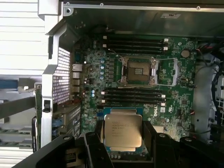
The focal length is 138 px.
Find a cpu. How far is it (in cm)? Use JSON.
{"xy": [123, 131], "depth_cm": 14.4}
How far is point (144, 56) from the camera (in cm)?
35.0
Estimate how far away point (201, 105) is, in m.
0.358
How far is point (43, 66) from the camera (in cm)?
38.2
